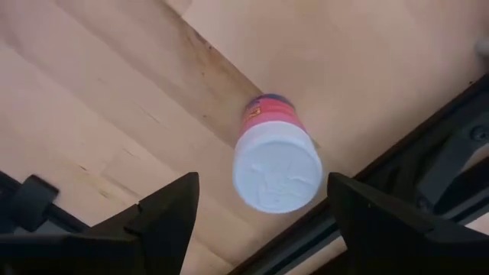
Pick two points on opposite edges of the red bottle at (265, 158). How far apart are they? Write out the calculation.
True span ≈ 3.6 cm
Endpoints: (232, 175), (309, 137)
Apparent span = √((309 − 232)² + (175 − 137)²) = 86 px
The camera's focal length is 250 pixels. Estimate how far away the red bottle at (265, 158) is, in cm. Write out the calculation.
Distance = focal length × true span / apparent span = 250 × 3.6 / 86 = 10.5 cm
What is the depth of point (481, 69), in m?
0.152
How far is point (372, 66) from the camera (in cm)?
15.6
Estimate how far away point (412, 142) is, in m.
0.166
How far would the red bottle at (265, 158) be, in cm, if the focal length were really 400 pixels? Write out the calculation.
Distance = focal length × true span / apparent span = 400 × 3.6 / 86 = 16.7 cm
